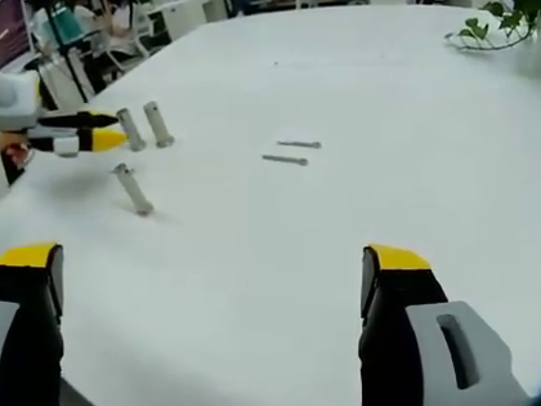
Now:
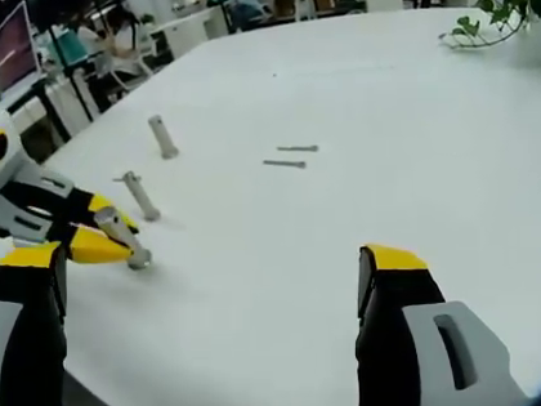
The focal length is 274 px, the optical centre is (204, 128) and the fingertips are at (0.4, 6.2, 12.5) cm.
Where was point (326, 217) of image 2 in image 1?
[327, 219]
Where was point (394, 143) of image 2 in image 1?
[398, 144]
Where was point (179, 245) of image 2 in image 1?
[173, 240]
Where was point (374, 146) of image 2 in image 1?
[377, 145]
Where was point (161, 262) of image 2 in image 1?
[154, 258]
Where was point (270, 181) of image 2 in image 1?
[269, 177]
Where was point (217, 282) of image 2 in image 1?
[212, 282]
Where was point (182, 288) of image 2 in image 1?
[174, 284]
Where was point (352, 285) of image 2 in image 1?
[354, 285]
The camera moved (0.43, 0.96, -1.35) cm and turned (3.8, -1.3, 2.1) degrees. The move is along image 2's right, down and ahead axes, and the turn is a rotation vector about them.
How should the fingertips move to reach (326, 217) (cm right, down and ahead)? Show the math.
Match in image 1: (327, 219)
Lens distortion: noticeable, but triangulation still works here
Corrected for the turn = (327, 219) rotated by (-3.8, 1.3, -2.1) degrees = (341, 236)
Disparity in y = 236 − 217 = 19 px
Pixels from centre = 236 − 128 = 108 px
Depth = (focal length × move down − pixels from centre × move ahead) ÷ disparity = (274 × 0.96 − 108 × (-1.35)) ÷ 19 = (263.04 − (-145.8)) ÷ 19 = 408.84 ÷ 19 = 21.5 cm
Right of the camera ≈ 10.8 cm
Down from the camera ≈ 7.8 cm
From the fingertips = (right, down, depth) − fingertips = (10.8, 7.8, 21.5) − (0.4, 6.2, 12.5) = (10.4, 1.6, 9.0) cm
Between the fingers? no
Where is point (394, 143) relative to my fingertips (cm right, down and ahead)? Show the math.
Match in image 1: (398, 144)
Lens distortion: too large to triangulate
Depth by eye ≈ 25.5 cm
Right of the camera ≈ 21.6 cm
Down from the camera ≈ 1.7 cm
From the fingertips = (right, down, depth) − fingertips = (21.6, 1.7, 25.5) − (0.4, 6.2, 12.5) = (21.2, -4.5, 13.0) cm
Between the fingers? no
